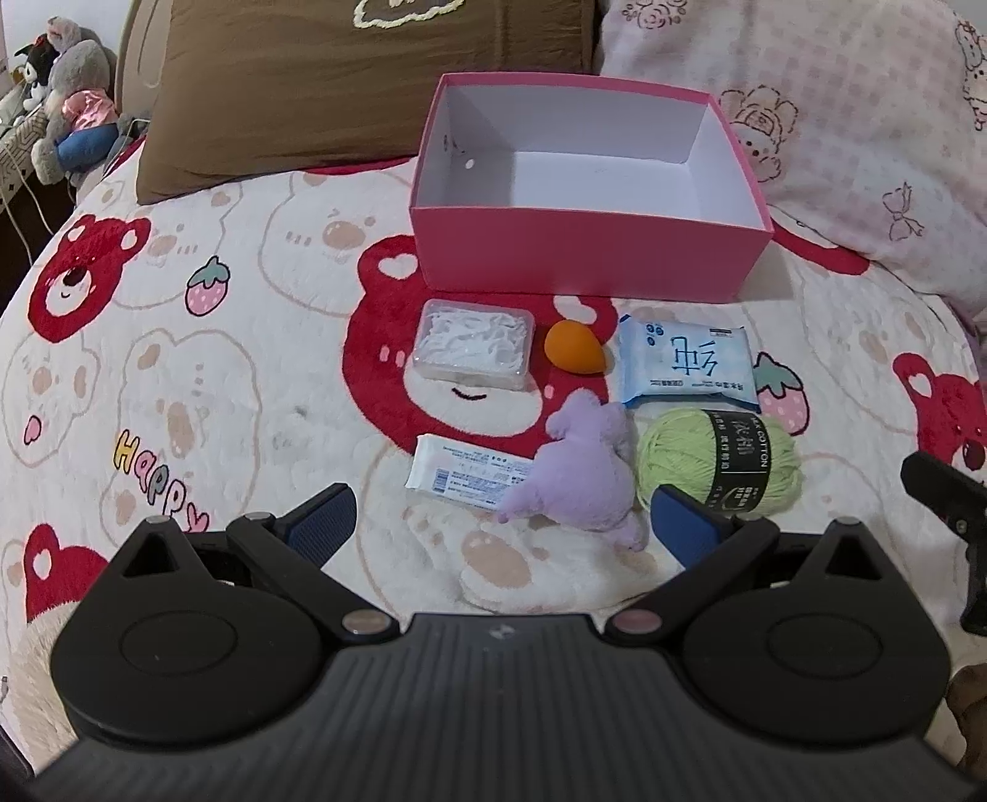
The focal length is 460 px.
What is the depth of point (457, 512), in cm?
32.7
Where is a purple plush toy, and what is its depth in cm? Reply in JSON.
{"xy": [583, 471], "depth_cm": 31.3}
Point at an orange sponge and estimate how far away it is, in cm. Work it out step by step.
Location: (575, 347)
Opposite edges: (545, 337), (606, 359)
Size in the image = sqrt((606 - 545)^2 + (359 - 337)^2) = 65 px
Physical size ≈ 5.4 cm
Distance from the camera = focal length * physical size / size in the image = 460 * 5.4 / 65 = 38.2 cm
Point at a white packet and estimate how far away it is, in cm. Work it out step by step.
Location: (460, 471)
Opposite edges: (413, 460), (512, 486)
Size in the image = sqrt((512 - 413)^2 + (486 - 460)^2) = 102 px
Physical size ≈ 7.4 cm
Distance from the camera = focal length * physical size / size in the image = 460 * 7.4 / 102 = 33.4 cm
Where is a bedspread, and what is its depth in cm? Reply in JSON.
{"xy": [185, 371], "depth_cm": 36.8}
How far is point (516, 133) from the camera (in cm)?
45.4
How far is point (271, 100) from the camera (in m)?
0.41
